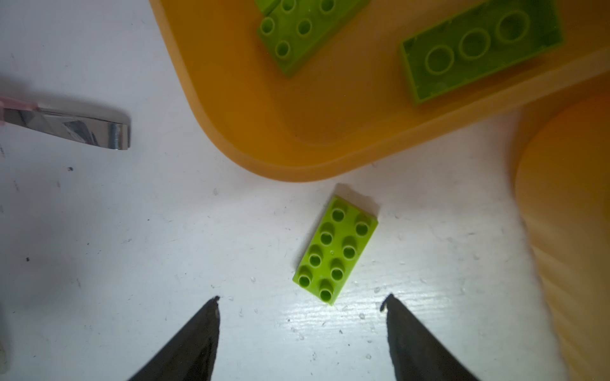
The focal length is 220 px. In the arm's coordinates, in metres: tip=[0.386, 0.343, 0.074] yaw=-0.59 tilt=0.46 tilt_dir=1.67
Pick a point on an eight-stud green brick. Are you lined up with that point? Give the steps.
Eight-stud green brick: at (335, 251)
Spot straight below the gripper: (324, 259)
Gap right in the image ≈ 0.007 m
Gap up in the image ≈ 0.006 m
Image right, in the arm's axes = (cos(yaw), sin(yaw)) = (cos(-0.59), sin(-0.59)) = (0.831, -0.556)
Image up, in the arm's axes = (-sin(yaw), cos(yaw)) = (0.556, 0.831)
Move = gap right × image right + gap up × image up = 0.007 × (0.831, -0.556) + 0.006 × (0.556, 0.831) = (0.009, 0.001) m
New position = tip + move = (0.386, 0.343) + (0.009, 0.001) = (0.395, 0.344) m
Length of the move = √(0.009² + 0.001²) = 0.009 m
Lined up (within 0.02 m)? 0.009 < 0.02, so yes
